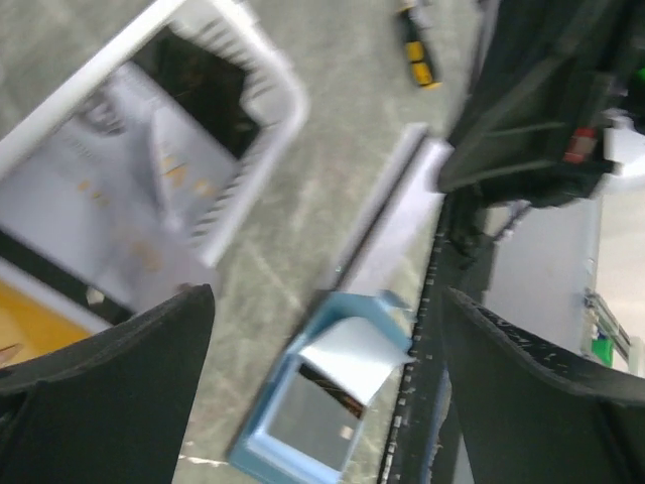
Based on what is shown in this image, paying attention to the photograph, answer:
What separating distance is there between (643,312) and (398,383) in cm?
230.8

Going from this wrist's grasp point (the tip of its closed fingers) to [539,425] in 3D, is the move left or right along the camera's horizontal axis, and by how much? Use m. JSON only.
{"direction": "right", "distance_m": 0.037}

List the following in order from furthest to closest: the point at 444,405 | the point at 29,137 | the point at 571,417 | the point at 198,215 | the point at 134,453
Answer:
the point at 444,405 > the point at 198,215 > the point at 29,137 > the point at 134,453 > the point at 571,417

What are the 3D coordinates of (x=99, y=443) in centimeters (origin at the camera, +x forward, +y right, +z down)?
(8.3, -4.2, 3.8)

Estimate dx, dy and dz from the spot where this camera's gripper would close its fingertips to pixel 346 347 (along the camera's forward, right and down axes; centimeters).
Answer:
(18.7, 1.8, 6.3)

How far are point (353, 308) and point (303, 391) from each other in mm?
73

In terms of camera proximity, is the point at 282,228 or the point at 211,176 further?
the point at 282,228

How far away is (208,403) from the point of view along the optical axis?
0.283m

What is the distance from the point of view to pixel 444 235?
1.575 ft

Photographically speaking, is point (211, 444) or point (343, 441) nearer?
point (211, 444)

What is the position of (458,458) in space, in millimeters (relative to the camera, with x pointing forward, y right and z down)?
(470, 150, 239)

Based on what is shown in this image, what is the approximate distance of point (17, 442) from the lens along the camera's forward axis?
0.062m

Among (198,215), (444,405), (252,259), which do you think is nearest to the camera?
(198,215)

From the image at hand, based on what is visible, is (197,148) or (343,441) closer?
(197,148)

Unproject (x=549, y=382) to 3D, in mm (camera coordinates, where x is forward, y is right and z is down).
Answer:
(70, 38, 23)

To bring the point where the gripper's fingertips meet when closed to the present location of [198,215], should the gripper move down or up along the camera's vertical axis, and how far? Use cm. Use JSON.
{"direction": "up", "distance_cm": 3.4}

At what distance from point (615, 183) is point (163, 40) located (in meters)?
0.406

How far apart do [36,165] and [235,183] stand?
104 millimetres

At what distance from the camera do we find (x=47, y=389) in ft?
0.226

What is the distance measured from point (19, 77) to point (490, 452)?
26.6 centimetres

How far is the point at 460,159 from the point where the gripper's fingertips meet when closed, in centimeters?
10.7

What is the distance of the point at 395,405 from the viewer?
0.414 m

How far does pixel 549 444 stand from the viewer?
6.9 cm

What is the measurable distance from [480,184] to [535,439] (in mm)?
473

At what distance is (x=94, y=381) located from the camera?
8.0 centimetres

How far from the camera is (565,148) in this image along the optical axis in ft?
0.766

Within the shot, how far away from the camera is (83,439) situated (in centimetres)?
7.7
